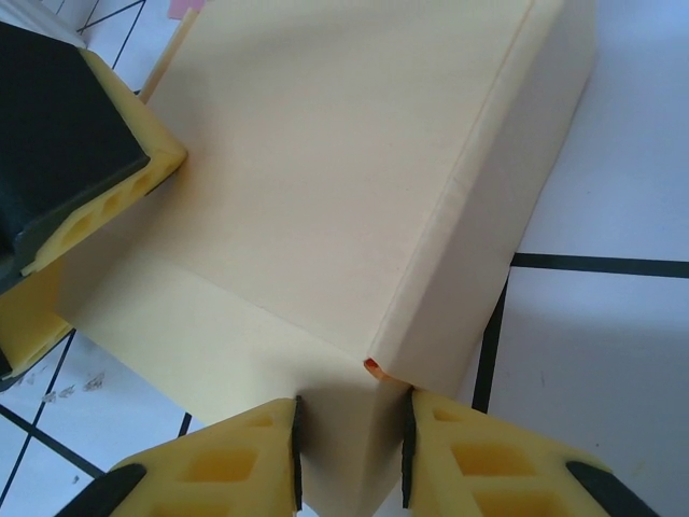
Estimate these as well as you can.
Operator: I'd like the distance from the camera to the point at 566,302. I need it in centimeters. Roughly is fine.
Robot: 10 centimeters.
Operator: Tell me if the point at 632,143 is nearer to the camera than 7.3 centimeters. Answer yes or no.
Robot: No.
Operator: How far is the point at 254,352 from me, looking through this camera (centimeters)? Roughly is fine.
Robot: 10 centimeters.
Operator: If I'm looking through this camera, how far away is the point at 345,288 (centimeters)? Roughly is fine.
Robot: 9 centimeters.
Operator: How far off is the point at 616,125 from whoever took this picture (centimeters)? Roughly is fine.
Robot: 11 centimeters.
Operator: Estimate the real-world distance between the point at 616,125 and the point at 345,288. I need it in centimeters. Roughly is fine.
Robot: 9 centimeters.
